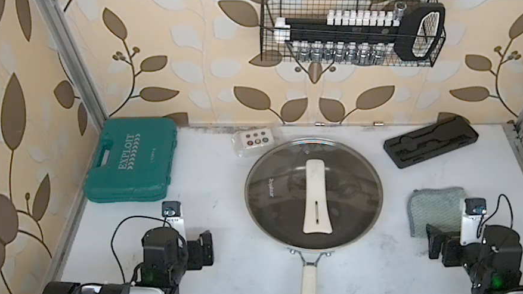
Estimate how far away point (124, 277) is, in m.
0.759
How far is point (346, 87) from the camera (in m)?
1.163
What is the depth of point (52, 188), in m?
1.008
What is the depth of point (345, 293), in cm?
92.2
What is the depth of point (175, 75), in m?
1.135
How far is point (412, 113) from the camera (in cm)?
123.4
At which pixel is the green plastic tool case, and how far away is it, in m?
(136, 157), 1.092 m
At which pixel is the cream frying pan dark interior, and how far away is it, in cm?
(310, 247), 88.0 cm
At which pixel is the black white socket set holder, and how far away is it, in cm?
(342, 37), 86.9 cm
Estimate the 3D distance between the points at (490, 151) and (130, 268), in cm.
95.9
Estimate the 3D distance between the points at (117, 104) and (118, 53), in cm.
17.0
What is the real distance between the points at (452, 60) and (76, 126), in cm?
97.9
